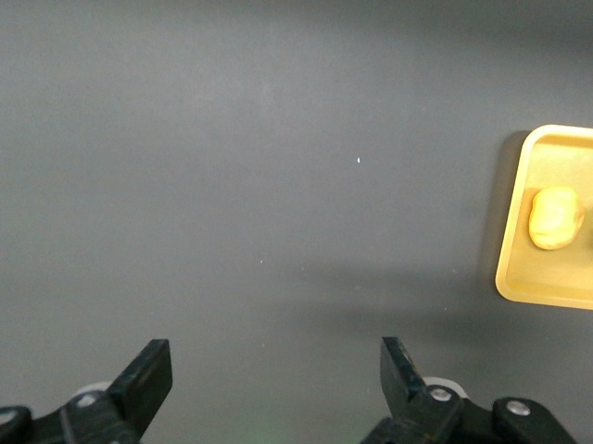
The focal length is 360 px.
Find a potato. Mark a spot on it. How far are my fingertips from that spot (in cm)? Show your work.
Where the fingertips would meet: pixel (276, 361), depth ≈ 16.4 cm
Potato: pixel (557, 216), depth ≈ 50.2 cm
Forward = object depth - fingertip depth = 50.2 - 16.4 = 33.8 cm
Right of the fingertips ≈ 37.4 cm
Down from the fingertips ≈ -7.5 cm
Distance = √(forward² + right² + down²) = √(33.8² + 37.4² + (-7.5)²) = 51.0 cm
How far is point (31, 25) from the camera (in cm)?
53.2
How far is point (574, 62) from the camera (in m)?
0.514
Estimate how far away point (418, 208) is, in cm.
55.5
